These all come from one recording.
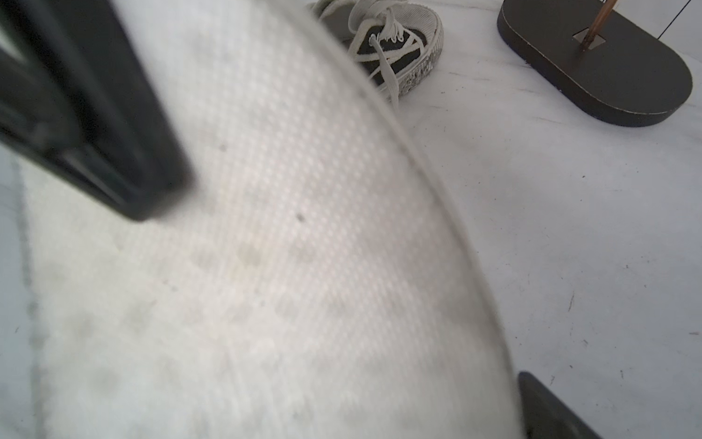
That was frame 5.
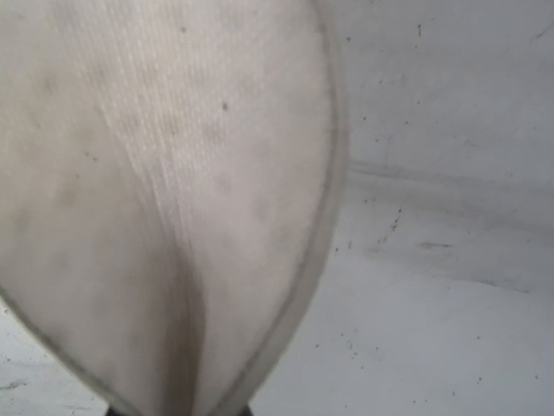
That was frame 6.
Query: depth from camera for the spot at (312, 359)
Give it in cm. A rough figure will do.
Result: 22 cm
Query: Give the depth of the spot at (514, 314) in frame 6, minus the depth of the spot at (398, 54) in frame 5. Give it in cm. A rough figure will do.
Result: -5 cm
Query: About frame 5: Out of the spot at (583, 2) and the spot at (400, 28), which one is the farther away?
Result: the spot at (583, 2)
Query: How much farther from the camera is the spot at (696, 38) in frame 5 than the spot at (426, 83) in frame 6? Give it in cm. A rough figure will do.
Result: 11 cm
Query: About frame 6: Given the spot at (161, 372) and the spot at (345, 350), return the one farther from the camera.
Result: the spot at (345, 350)
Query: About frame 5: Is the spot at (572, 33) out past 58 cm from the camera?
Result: no
